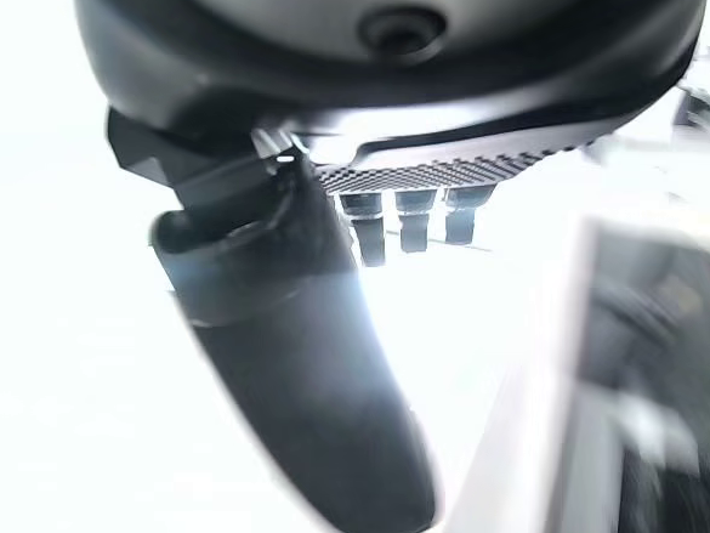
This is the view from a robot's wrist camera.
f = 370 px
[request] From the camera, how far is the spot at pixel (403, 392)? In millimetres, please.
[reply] 73 mm
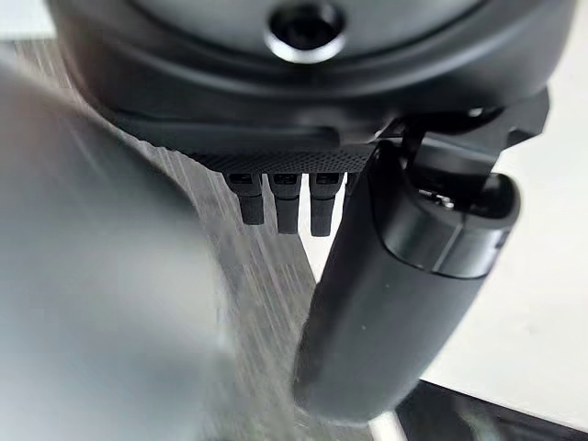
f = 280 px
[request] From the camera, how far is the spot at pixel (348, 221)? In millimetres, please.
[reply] 67 mm
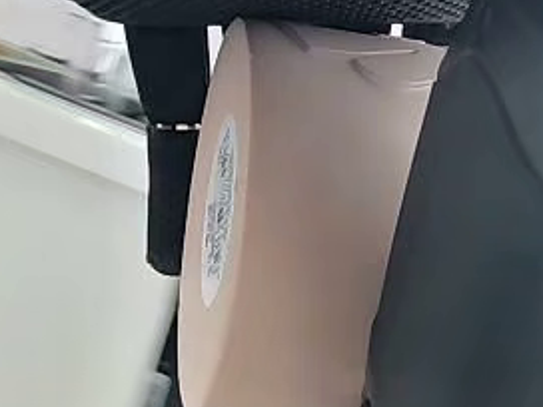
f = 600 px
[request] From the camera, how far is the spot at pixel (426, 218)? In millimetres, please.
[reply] 71 mm
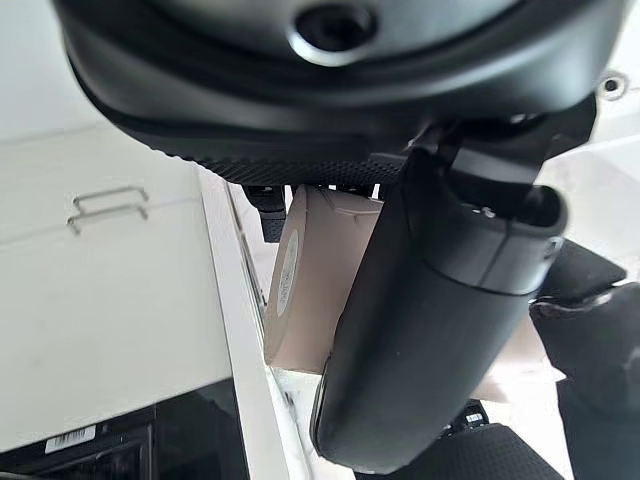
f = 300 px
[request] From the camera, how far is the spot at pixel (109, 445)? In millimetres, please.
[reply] 357 mm
